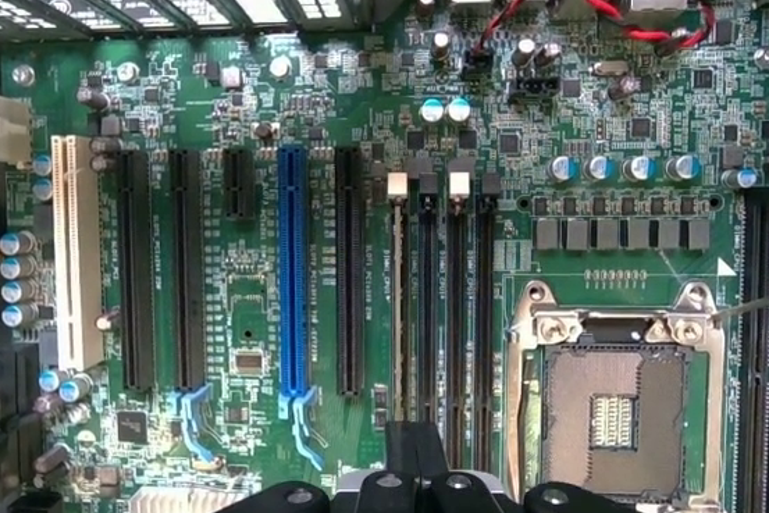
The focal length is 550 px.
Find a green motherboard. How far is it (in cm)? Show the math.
Location: (377, 235)
Edge pixels: (40, 290), (743, 269)
Apparent size = √((743 − 40)² + (290 − 269)²) = 703 px
Actual size ≈ 26.1 cm
Depth = focal length × actual size / apparent size = 550 × 26.1 / 703 = 20.4 cm
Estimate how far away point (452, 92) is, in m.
0.196
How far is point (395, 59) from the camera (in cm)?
19.7
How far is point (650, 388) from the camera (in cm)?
19.4
